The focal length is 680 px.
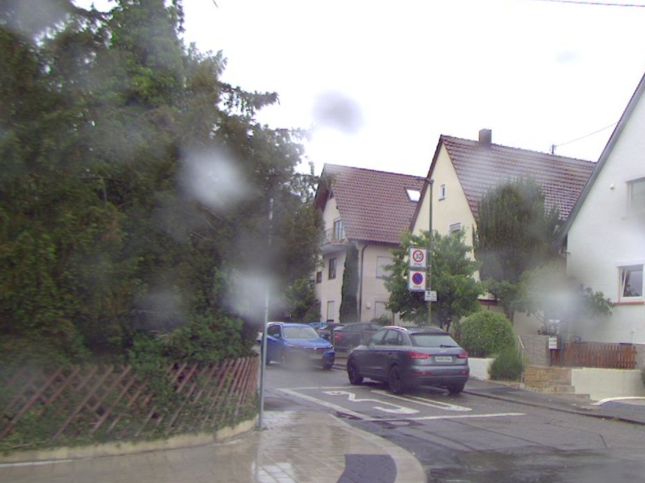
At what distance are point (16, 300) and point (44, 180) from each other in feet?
5.70

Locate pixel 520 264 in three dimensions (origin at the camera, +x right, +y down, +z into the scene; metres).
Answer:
(6.87, 0.78, 23.22)

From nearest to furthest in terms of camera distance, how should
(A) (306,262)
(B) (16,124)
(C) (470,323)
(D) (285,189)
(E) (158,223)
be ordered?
(B) (16,124) < (E) (158,223) < (D) (285,189) < (A) (306,262) < (C) (470,323)

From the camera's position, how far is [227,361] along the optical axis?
27.9 ft

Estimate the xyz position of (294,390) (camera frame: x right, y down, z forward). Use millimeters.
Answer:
(-611, 3181, 14865)

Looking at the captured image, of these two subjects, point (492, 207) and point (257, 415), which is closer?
point (257, 415)

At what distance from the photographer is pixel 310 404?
11151 millimetres

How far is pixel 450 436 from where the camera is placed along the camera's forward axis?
15.1 metres

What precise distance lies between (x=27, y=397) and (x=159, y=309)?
163 cm

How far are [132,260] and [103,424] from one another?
1.74m

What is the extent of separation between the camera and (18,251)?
263 inches

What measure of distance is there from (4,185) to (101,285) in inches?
49.7

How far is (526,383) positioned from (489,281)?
228 inches

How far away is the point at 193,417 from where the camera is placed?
306 inches

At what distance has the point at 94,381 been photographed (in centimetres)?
752

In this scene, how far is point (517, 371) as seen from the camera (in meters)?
18.6

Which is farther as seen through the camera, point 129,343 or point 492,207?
point 492,207

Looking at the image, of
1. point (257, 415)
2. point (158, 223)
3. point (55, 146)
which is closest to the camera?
point (55, 146)

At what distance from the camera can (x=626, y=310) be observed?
2134 cm

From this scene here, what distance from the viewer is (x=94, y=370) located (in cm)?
718

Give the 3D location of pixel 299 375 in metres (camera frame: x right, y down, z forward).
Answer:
(-0.62, 3.54, 18.47)

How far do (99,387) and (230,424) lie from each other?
76.1 inches

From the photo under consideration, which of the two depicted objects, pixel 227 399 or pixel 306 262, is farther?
pixel 306 262
